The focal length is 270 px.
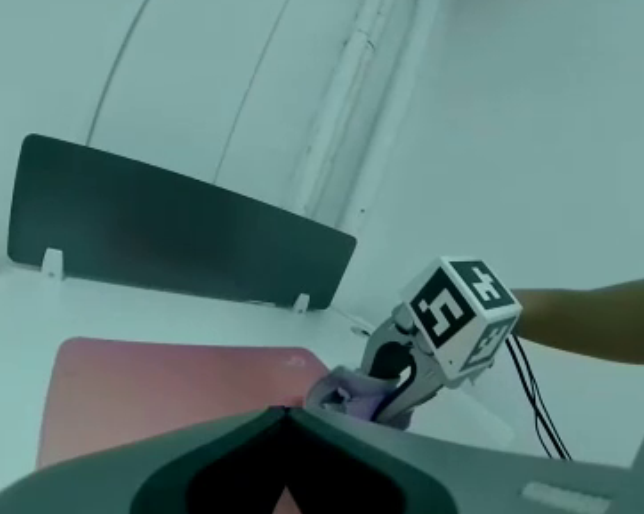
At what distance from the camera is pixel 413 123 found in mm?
862

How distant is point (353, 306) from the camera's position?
2.985 feet

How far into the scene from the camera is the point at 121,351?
0.963 feet

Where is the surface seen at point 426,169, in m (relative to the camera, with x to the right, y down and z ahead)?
(0.329, -0.275, 0.825)

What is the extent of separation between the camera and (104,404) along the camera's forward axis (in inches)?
7.98

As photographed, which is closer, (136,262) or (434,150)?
(136,262)

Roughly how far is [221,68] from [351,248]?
588mm

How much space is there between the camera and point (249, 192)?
0.699 m

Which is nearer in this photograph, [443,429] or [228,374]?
[228,374]

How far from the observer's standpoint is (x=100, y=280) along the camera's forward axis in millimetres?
429

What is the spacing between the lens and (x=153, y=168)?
1.409 feet

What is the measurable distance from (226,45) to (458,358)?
755mm

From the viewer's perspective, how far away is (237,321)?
54.6 cm

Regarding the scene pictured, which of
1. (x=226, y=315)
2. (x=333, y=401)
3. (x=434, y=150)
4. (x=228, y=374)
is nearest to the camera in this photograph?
(x=333, y=401)

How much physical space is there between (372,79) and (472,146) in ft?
1.244

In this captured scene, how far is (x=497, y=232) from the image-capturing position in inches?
27.02

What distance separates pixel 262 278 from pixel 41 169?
0.522m

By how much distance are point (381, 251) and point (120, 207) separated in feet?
2.424

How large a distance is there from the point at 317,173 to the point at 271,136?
161mm

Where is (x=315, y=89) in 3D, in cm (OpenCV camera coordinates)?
(-0.7, -47.8, 71.4)

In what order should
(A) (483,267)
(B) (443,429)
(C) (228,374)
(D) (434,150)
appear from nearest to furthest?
(A) (483,267) < (C) (228,374) < (B) (443,429) < (D) (434,150)

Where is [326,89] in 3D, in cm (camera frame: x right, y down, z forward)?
(2.3, -48.6, 72.8)

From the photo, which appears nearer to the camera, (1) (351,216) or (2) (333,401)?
(2) (333,401)
